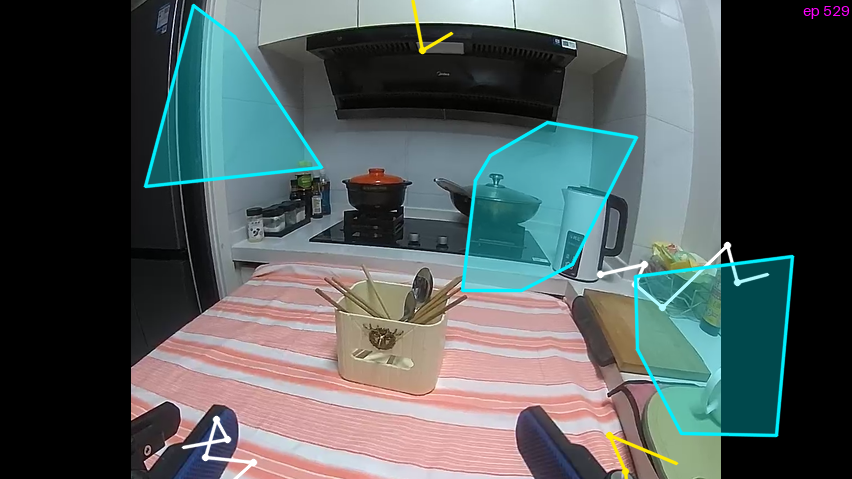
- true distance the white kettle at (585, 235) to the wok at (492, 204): 30.8cm
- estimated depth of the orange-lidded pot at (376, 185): 113.2cm
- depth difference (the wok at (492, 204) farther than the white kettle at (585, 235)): 19.8cm
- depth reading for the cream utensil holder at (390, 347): 46.2cm
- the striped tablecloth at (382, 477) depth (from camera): 32.1cm
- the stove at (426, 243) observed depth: 107.5cm
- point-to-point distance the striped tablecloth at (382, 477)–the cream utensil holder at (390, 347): 18.6cm
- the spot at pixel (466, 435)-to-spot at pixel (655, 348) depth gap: 9.9cm
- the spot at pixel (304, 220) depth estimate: 130.1cm
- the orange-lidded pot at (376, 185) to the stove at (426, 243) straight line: 26.2cm
